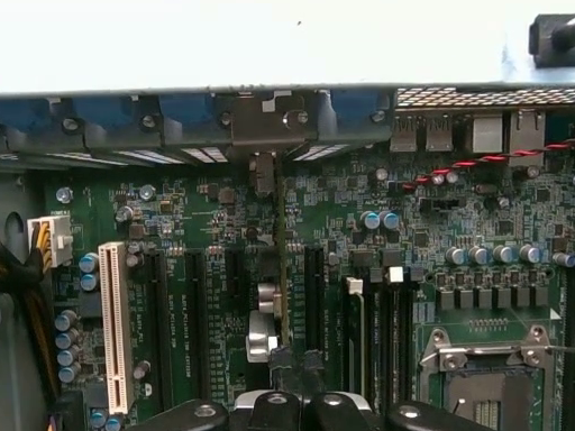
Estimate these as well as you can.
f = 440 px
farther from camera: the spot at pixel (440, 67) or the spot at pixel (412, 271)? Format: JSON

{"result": "spot at pixel (412, 271)"}

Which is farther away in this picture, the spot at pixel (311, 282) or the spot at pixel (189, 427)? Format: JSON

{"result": "spot at pixel (311, 282)"}

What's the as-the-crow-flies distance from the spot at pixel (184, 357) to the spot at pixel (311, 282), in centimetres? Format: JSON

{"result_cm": 7.8}

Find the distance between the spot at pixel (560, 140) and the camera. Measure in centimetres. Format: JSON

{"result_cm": 24.0}

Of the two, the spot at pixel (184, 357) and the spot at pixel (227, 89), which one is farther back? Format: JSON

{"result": "spot at pixel (184, 357)"}

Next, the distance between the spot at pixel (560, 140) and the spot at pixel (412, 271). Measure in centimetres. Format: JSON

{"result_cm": 11.0}

